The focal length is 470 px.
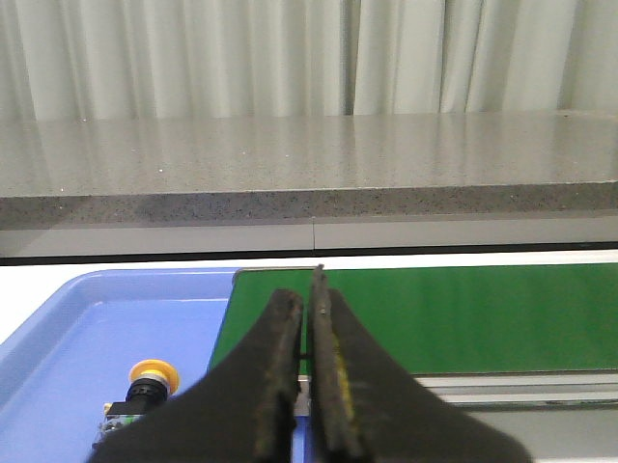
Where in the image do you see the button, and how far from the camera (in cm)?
(145, 387), 35.5 cm

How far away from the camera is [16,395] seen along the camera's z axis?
1.276ft

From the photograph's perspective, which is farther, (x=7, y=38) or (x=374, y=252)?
(x=7, y=38)

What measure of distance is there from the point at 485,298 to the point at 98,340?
0.36 m

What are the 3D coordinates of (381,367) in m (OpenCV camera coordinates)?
(0.012, 0.026, 0.080)

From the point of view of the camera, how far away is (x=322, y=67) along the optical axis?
114.3 cm

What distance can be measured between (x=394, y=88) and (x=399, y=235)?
619 millimetres

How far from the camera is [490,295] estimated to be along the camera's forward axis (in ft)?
1.30

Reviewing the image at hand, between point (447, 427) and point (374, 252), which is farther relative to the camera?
point (374, 252)

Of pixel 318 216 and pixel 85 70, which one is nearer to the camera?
pixel 318 216

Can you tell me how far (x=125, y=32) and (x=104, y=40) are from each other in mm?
53

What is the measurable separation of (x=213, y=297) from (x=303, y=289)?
0.15 meters

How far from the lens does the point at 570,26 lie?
108.8 cm

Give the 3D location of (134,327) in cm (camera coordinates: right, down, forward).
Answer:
(-17.8, 11.9, 48.3)

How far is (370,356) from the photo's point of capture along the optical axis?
0.08 m

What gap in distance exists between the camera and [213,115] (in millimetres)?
1198

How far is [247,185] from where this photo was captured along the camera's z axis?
629 mm

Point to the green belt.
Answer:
(463,317)

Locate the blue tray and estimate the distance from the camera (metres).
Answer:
(58, 338), 0.463 metres

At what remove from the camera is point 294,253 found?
0.64 meters
